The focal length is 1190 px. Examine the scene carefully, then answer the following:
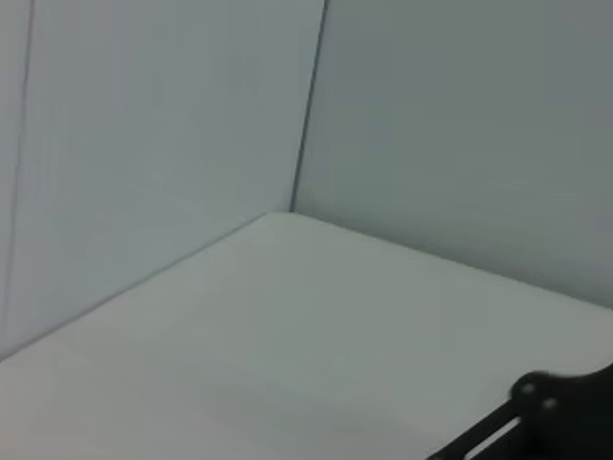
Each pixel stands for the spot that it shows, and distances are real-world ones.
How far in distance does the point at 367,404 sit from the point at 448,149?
30.7 centimetres

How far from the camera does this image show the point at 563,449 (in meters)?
0.42

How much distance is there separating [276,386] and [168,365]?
0.07 m

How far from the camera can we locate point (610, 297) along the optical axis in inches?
37.36

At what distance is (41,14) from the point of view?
604 millimetres

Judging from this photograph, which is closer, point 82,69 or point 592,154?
point 82,69

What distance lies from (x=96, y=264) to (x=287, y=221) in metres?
0.28

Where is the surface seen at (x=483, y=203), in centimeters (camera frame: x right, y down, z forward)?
(14.4, -2.1, 96.5)

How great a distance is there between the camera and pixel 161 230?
804 mm

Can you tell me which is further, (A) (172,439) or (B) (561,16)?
(B) (561,16)

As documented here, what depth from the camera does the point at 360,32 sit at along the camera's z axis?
0.96 m

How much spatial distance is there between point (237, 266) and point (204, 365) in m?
0.16

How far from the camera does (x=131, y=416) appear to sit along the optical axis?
0.66 metres

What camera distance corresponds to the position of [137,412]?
2.181ft

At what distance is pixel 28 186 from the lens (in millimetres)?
644

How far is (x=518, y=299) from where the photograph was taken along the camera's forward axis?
0.92m

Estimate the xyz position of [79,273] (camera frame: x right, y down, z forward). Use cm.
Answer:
(-13.8, 2.7, 72.5)

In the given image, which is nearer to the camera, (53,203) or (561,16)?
(53,203)

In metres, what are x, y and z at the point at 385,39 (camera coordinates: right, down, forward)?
(0.064, -0.154, 0.954)

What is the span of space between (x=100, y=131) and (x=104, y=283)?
4.47 inches

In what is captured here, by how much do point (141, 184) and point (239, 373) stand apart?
13.7 cm
